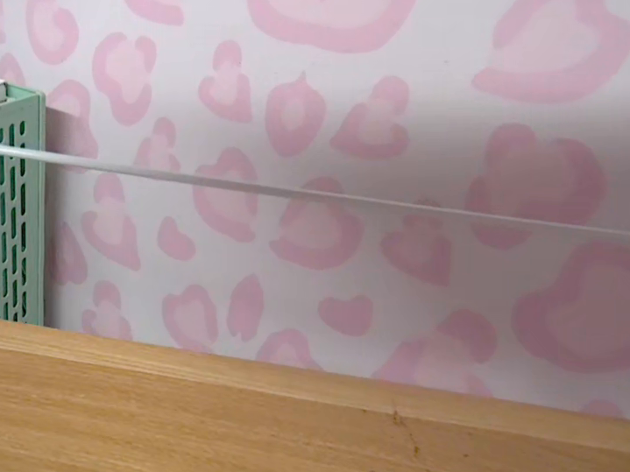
Where along the depth axis is the point at (x=130, y=159), counting from the camera? Reply in plain English.
47.4 centimetres or so.

Where along the depth axis is the point at (x=27, y=220), counting from the camera? Reply in plain English.
45.7 centimetres or so.

Where along the depth axis is the point at (x=75, y=21), counting from the camera? Reply in plain English.
45.6 centimetres or so.

Where along the depth axis is the point at (x=81, y=155), counting from the camera? Reply in plain English.
48.8 centimetres or so.

